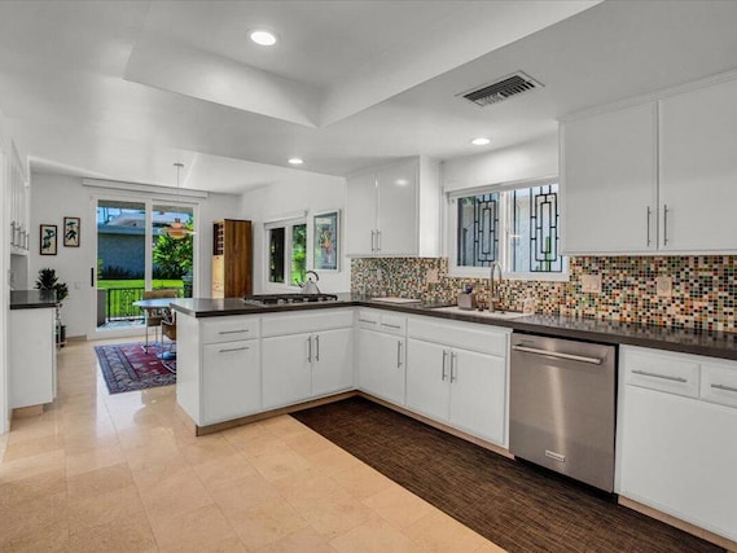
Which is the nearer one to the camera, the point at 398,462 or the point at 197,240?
the point at 398,462

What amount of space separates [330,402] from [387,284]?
4.51 ft

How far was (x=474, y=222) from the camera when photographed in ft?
12.3

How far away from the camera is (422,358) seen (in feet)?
10.6

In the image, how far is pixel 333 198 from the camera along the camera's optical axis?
5.39 metres

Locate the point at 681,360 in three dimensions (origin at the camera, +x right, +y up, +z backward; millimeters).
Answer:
(1491, -400, -1935)

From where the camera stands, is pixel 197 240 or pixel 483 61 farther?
pixel 197 240

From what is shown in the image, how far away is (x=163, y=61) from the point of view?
236cm

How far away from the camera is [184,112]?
2741mm

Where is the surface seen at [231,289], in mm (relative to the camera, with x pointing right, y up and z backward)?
(-2395, -227, -7334)

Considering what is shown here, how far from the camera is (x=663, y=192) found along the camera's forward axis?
2244 millimetres

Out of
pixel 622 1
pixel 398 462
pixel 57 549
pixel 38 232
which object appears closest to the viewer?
pixel 622 1

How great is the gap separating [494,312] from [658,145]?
146cm

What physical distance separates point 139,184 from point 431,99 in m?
6.27

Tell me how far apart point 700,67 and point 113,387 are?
516 centimetres

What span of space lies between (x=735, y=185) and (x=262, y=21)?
2.52m

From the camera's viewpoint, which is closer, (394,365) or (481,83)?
(481,83)

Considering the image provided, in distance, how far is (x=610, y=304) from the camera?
2.72m

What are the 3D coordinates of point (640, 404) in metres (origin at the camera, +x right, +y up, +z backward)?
(1.38, -0.65, -2.07)

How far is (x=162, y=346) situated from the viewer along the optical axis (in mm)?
6051

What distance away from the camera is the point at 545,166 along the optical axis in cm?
309

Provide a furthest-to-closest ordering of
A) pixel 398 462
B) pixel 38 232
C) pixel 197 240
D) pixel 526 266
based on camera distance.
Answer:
pixel 197 240
pixel 38 232
pixel 526 266
pixel 398 462

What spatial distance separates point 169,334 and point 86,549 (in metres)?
3.30
